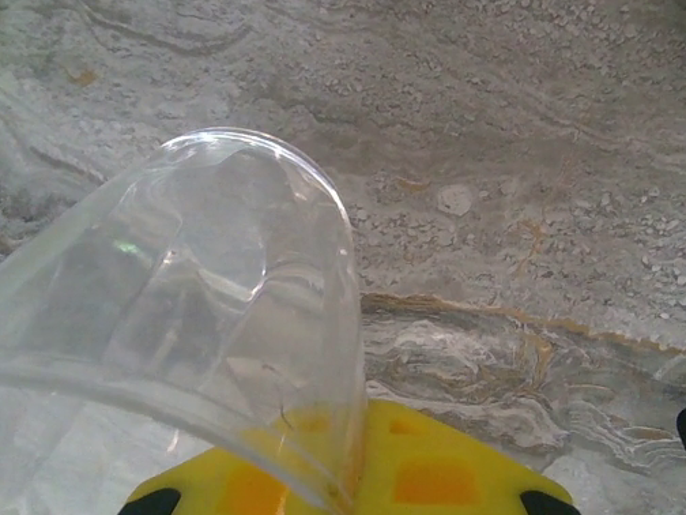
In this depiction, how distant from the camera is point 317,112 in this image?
0.157m

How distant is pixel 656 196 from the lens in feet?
0.517

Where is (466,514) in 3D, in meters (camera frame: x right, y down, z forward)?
(0.013, 0.028, 0.059)

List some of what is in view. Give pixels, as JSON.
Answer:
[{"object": "clear glass", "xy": [172, 316]}]

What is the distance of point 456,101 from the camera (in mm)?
152

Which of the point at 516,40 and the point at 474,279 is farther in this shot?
the point at 474,279

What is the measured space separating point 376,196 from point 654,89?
0.274 feet

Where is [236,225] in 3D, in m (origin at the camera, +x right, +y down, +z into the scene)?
(-0.027, -0.008, 0.134)

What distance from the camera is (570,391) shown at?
0.623 ft

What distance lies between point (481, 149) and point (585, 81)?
0.034 metres

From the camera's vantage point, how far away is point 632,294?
172 mm

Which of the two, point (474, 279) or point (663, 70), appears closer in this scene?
point (663, 70)

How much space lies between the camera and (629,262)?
167 mm

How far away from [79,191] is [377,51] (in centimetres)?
10.7

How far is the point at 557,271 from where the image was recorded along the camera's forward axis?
0.171 m

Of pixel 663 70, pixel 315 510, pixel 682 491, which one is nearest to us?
pixel 315 510

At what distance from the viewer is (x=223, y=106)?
0.159 meters

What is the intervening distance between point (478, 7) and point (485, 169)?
0.045m
